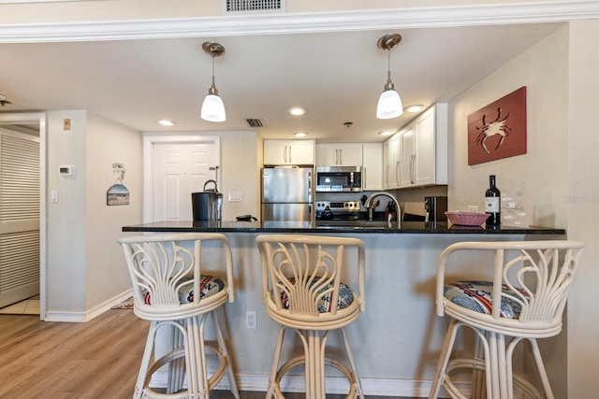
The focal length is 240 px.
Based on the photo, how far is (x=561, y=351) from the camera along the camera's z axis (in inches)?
47.9

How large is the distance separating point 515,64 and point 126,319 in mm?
3727

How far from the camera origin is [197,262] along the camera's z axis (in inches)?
42.0

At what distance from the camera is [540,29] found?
1.25m

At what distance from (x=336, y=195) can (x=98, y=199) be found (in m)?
3.11

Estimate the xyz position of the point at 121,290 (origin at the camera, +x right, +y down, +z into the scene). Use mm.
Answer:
(-2069, 1053, 2816)

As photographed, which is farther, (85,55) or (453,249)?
(85,55)

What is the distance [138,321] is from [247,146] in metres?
2.19

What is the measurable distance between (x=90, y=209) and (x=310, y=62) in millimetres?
2524

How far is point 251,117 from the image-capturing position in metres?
2.57

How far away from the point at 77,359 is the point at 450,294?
99.1 inches

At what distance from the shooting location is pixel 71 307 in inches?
93.3

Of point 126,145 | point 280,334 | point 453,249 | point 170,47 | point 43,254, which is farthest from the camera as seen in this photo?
point 126,145

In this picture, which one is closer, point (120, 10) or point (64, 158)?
point (120, 10)

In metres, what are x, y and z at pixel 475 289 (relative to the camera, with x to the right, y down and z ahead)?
(0.77, 0.39, 1.06)

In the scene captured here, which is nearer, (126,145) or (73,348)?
(73,348)

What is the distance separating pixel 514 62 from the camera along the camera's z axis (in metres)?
1.49

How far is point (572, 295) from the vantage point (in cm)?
119

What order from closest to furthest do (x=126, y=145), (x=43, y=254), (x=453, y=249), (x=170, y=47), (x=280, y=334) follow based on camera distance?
(x=453, y=249), (x=280, y=334), (x=170, y=47), (x=43, y=254), (x=126, y=145)

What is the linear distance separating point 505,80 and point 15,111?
4.24 meters

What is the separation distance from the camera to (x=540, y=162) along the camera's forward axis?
1.32 metres

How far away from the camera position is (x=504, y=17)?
1199 millimetres

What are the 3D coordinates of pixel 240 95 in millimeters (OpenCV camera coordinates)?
(-498, -871, 2035)
